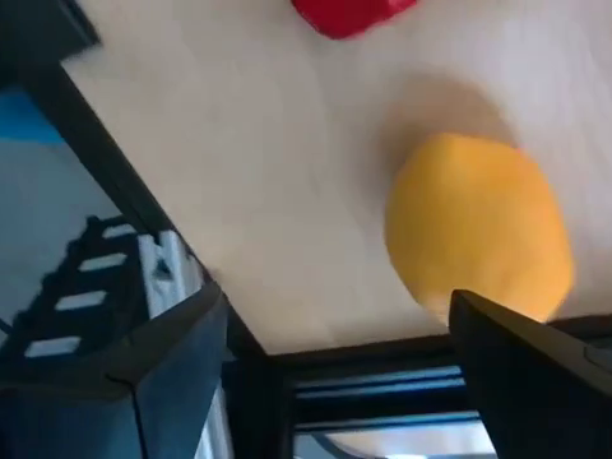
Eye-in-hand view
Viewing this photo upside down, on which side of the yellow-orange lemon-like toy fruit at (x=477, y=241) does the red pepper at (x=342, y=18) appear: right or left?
right
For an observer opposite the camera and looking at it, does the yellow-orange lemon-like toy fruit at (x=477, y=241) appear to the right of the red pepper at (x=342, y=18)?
no
